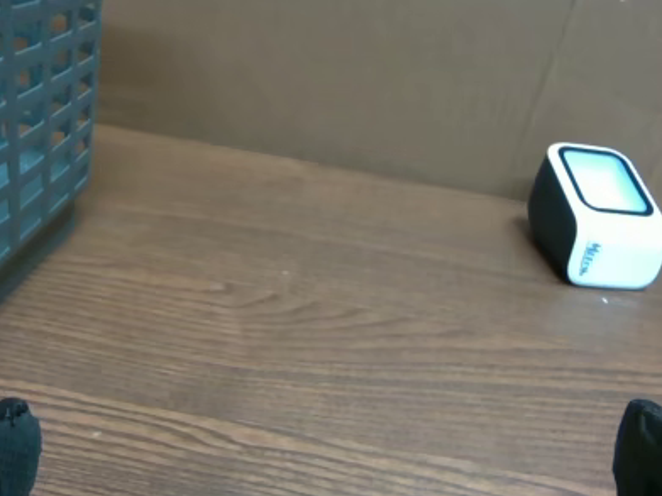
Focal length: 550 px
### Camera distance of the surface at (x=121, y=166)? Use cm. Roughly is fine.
54

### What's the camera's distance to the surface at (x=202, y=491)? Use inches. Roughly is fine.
10

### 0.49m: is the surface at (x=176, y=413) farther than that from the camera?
No

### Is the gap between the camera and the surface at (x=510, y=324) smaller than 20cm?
No

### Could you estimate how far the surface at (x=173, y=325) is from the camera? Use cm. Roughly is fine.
36

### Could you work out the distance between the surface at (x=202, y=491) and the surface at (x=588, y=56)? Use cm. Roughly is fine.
53

